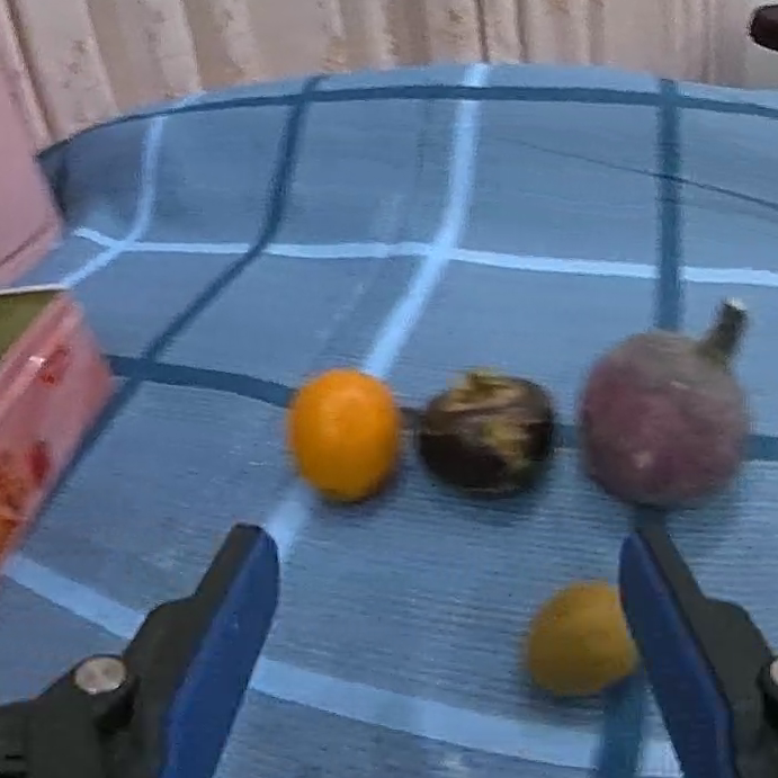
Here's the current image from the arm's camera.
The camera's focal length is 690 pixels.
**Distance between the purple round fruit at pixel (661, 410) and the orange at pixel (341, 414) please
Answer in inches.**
approx. 3.6 inches

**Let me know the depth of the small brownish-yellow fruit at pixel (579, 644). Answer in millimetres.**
approx. 141 millimetres

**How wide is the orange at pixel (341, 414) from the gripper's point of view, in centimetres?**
approx. 3.4 centimetres

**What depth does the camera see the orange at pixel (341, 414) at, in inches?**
approx. 7.9 inches

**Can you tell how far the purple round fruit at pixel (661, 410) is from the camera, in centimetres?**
approx. 16.9 centimetres

